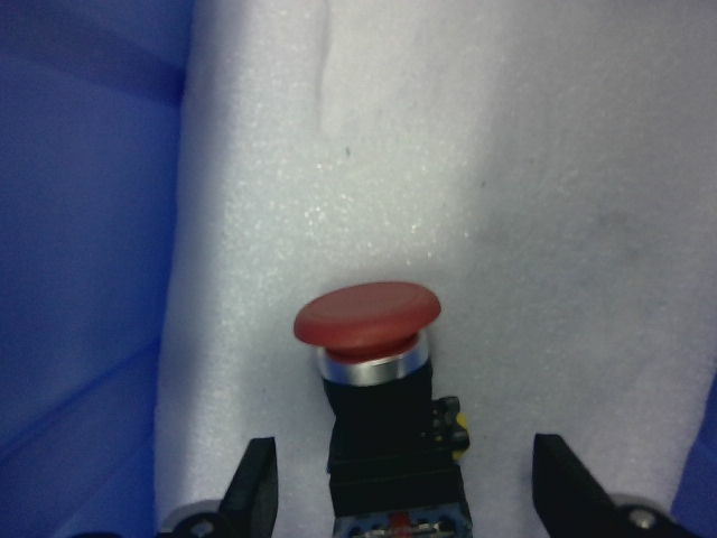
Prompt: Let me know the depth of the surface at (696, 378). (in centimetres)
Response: 15.6

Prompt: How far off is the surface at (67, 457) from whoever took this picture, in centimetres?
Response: 12.4

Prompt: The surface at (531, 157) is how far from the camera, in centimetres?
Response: 14.9

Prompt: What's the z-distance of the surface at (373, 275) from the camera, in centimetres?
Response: 15.5

